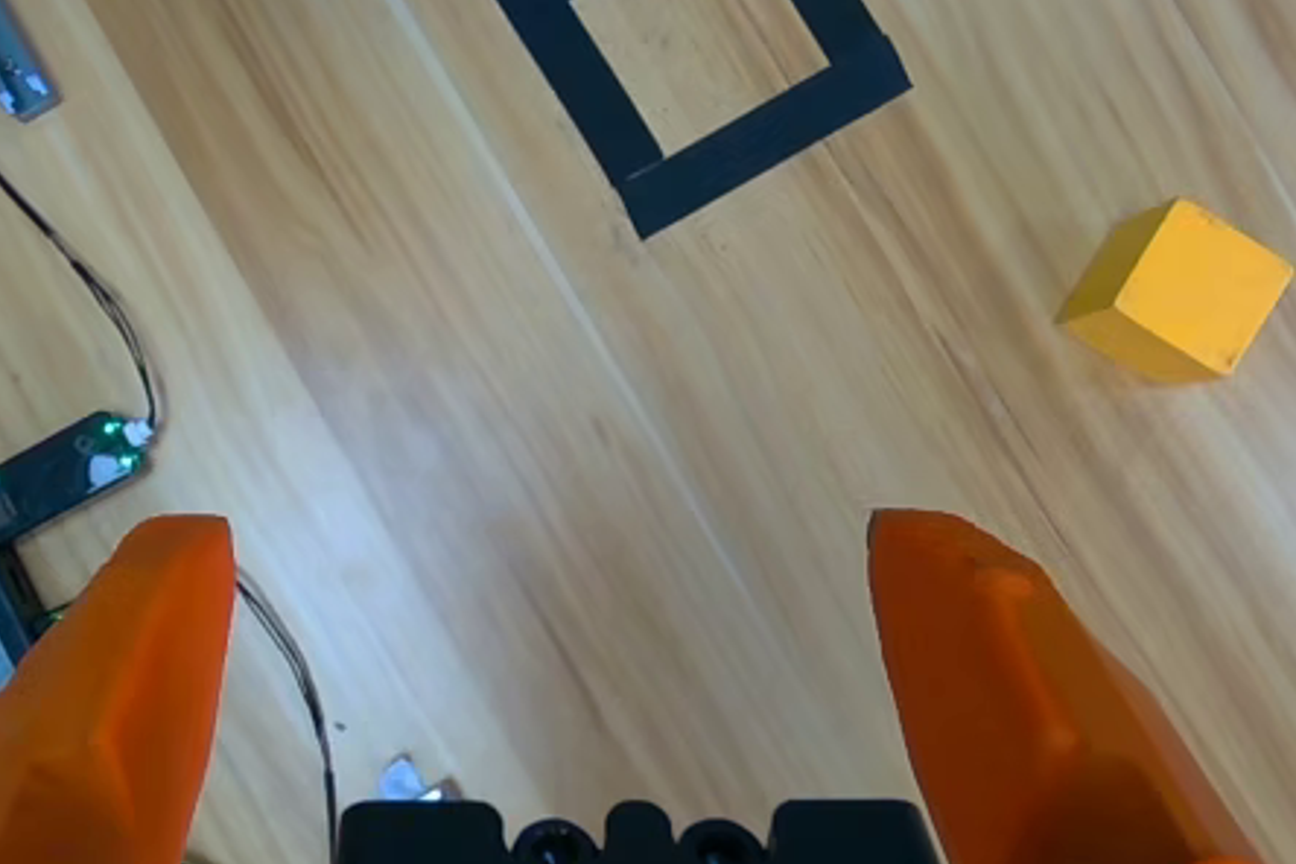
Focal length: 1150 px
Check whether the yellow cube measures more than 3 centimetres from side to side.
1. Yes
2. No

1.

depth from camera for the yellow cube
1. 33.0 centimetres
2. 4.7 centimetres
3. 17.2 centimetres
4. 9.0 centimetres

1.

